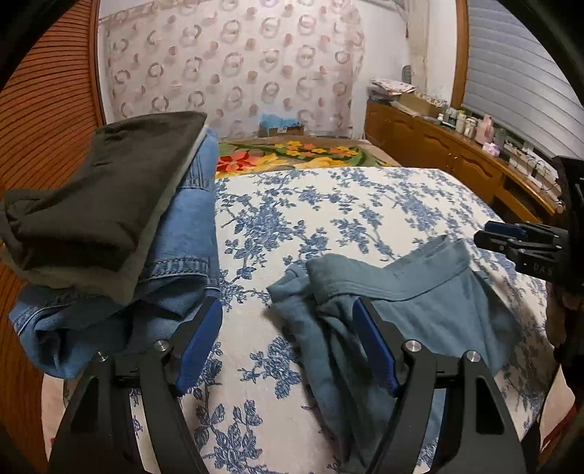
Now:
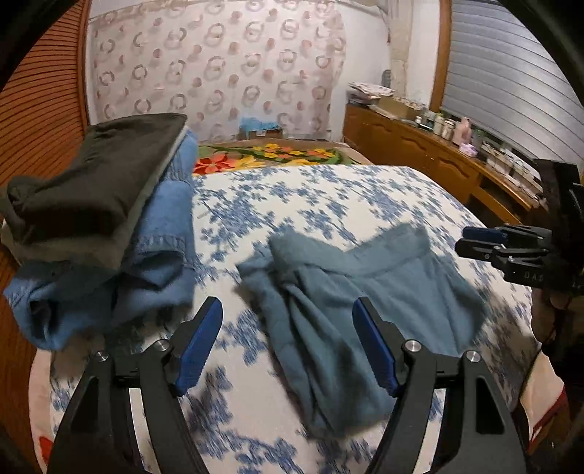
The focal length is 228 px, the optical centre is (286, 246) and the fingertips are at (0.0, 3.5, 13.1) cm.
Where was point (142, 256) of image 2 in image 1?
[160, 283]
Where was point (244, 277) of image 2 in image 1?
[275, 302]
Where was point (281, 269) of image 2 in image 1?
[321, 298]
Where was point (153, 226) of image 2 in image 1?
[171, 245]
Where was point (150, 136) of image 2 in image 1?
[165, 138]
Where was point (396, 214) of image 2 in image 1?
[431, 224]
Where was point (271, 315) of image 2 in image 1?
[308, 347]
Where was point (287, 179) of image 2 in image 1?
[317, 183]
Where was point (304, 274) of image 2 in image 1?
[347, 304]
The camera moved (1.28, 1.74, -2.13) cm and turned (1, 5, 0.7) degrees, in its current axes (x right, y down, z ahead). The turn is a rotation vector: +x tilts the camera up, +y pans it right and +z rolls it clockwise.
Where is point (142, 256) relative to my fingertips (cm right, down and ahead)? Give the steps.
In image 1: (160, 283)
Lens distortion: too large to triangulate
Depth by eye ≈ 12.9 cm
Right of the camera ≈ -9.5 cm
Down from the camera ≈ 0.7 cm
Offset = (right, down, depth) - fingertips = (-9.5, 0.7, 12.9) - (0.0, 3.5, 13.1) = (-9.5, -2.8, -0.2) cm
Would closing now pinch that exact spot? no
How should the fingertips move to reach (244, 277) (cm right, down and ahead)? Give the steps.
In image 1: (275, 302)
Lens distortion: small
Without the rotation = (275, 302) rotated by (-1, -5, -0.7) degrees = (256, 307)
Disparity in y = 307 - 277 = 30 px
Pixels from centre = 307 - 246 = 61 px
Depth = (focal length · move down - pixels from centre · move ahead) / disparity = (228 · 1.74 - 61 · (-2.13)) / 30 = (396.72 - (-129.93)) / 30 = 526.65 / 30 = 17.6 cm
Right of the camera ≈ -3.4 cm
Down from the camera ≈ 2.4 cm
Offset = (right, down, depth) - fingertips = (-3.4, 2.4, 17.6) - (0.0, 3.5, 13.1) = (-3.4, -1.1, 4.5) cm
Would closing now pinch that exact spot? no
